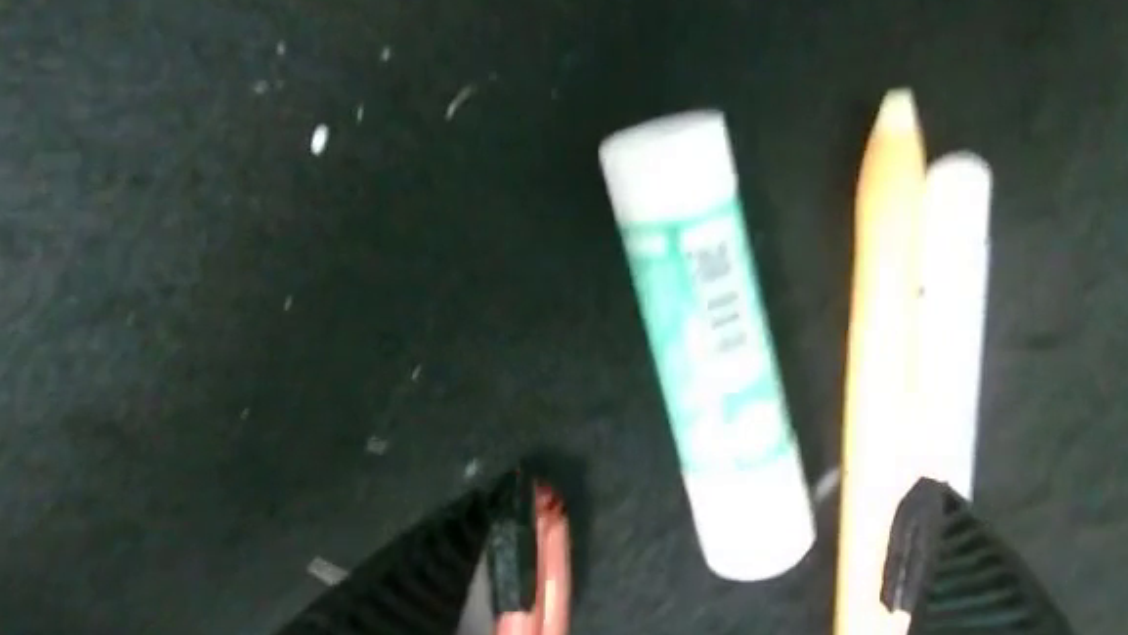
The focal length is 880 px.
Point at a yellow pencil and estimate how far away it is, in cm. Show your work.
Pixel: (880, 458)
Edges: (845, 430), (908, 433)
Span in pixels = sqrt((908 - 845)^2 + (433 - 430)^2) = 63 px
Physical span ≈ 1.2 cm
Depth = focal length * physical span / span in pixels = 880 * 1.2 / 63 = 16.8 cm
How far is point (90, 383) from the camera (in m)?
0.162
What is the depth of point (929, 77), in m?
0.172
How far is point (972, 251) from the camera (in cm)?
17.9
